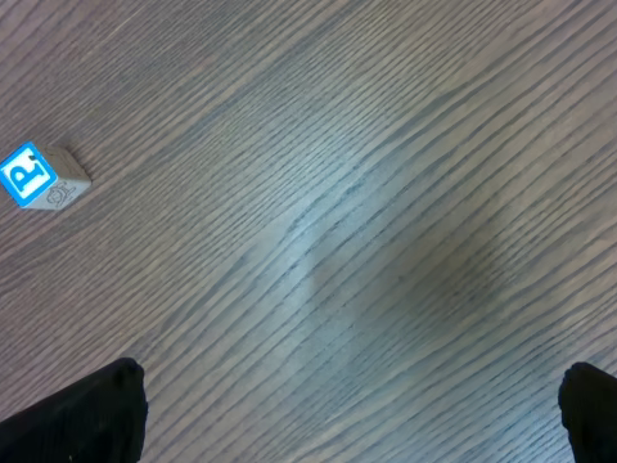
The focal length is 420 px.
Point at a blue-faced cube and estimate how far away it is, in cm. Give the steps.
Position in the image: (41, 175)
Edges: (14, 200), (70, 154)
Size in pixels = √((70 - 14)² + (200 - 154)²) = 72 px
True size ≈ 4.2 cm
Distance from the camera = focal length × true size / size in pixels = 420 × 4.2 / 72 = 24.5 cm
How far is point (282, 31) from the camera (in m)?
0.27
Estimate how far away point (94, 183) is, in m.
0.28
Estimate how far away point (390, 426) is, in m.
0.27
